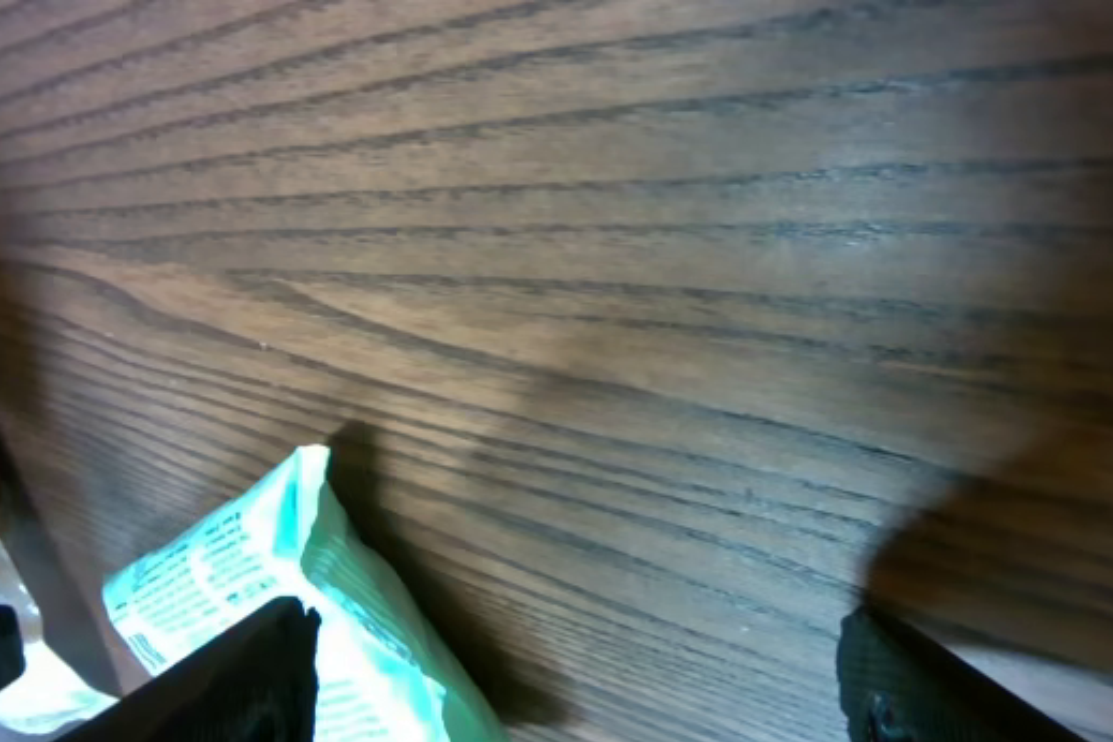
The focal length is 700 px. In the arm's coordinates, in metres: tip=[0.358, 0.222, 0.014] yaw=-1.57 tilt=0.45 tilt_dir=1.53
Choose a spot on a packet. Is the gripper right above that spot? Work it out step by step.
Packet: at (404, 715)
Going straight down, the gripper lands at: (655, 550)
Error right in the image ≈ -0.040 m
Error up in the image ≈ -0.038 m
Image right, in the arm's axes = (cos(yaw), sin(yaw)) = (cos(-1.57), sin(-1.57)) = (0.001, -1.000)
Image up, in the arm's axes = (-sin(yaw), cos(yaw)) = (1.000, 0.001)
Move = error right × image right + error up × image up = -0.040 × (0.001, -1.000) + (-0.038) × (1.000, 0.001) = (-0.038, 0.040) m
New position = tip + move = (0.358, 0.222) + (-0.038, 0.040) = (0.320, 0.262) m
Length of the move = √((-0.038)² + 0.040²) = 0.055 m
Lined up (within 0.02 m)? 0.055 ≥ 0.02, so no
